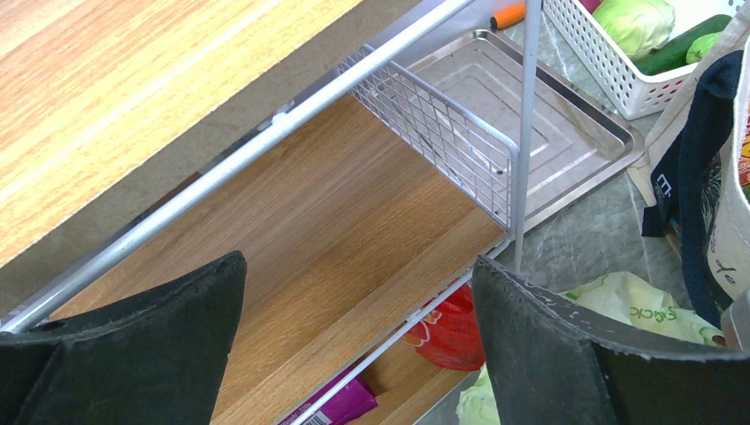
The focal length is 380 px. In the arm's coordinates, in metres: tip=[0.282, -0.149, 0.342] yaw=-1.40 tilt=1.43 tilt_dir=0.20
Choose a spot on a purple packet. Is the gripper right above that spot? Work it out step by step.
Purple packet: at (352, 402)
Where the gripper would land: (396, 314)
Error right in the image ≈ -0.081 m
Error up in the image ≈ -0.028 m
Image right, in the arm's axes = (cos(yaw), sin(yaw)) = (cos(-1.40), sin(-1.40)) = (0.170, -0.985)
Image up, in the arm's axes = (-sin(yaw), cos(yaw)) = (0.985, 0.170)
Move = error right × image right + error up × image up = -0.081 × (0.170, -0.985) + (-0.028) × (0.985, 0.170) = (-0.041, 0.075) m
New position = tip + move = (0.282, -0.149) + (-0.041, 0.075) = (0.241, -0.074) m
Length of the move = √((-0.041)² + 0.075²) = 0.085 m
Lined up (within 0.02 m)? 0.085 ≥ 0.02, so no
